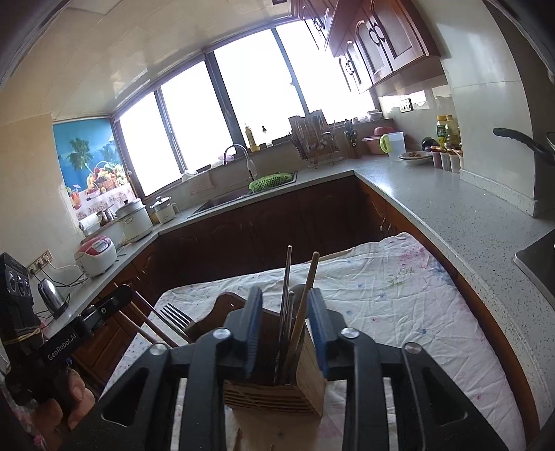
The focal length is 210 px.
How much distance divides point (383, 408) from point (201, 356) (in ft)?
0.202

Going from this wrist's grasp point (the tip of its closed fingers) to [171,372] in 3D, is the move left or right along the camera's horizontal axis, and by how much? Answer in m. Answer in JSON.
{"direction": "left", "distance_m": 0.042}

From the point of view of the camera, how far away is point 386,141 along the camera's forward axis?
992 mm

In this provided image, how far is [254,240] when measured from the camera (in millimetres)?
1387

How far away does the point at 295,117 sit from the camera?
1.416 m

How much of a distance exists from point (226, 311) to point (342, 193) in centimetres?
110.9

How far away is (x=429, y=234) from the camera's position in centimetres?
40.1

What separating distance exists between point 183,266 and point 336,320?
1.662 meters

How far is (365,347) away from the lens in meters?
0.066

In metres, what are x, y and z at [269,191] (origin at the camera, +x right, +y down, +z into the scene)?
(-0.076, -0.274, 1.253)

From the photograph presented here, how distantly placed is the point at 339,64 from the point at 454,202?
5.010ft

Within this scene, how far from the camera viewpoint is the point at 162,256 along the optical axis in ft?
4.693

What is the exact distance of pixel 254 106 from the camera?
164.7 cm

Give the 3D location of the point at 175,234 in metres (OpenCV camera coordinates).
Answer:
(-0.770, -0.025, 1.420)

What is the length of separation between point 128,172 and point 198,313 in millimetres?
2323

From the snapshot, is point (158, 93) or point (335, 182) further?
point (158, 93)

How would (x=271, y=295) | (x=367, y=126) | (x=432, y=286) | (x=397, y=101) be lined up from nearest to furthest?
(x=432, y=286), (x=271, y=295), (x=397, y=101), (x=367, y=126)

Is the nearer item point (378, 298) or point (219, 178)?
point (378, 298)

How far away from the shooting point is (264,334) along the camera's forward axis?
21.1 centimetres

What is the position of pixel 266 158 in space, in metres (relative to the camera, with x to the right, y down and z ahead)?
(-0.123, -0.643, 1.639)

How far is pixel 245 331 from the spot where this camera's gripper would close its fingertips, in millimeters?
51

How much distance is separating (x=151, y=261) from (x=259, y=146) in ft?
4.069

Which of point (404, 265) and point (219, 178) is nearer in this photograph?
point (404, 265)

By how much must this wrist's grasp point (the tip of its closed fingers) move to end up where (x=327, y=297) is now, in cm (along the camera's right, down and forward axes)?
(9.0, 8.3, 28.4)

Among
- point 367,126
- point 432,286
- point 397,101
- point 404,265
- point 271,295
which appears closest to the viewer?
point 432,286

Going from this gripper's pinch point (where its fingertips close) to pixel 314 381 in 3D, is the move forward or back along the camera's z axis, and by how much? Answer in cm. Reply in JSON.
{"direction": "forward", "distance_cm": 7.2}

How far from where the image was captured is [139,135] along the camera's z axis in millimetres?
1796
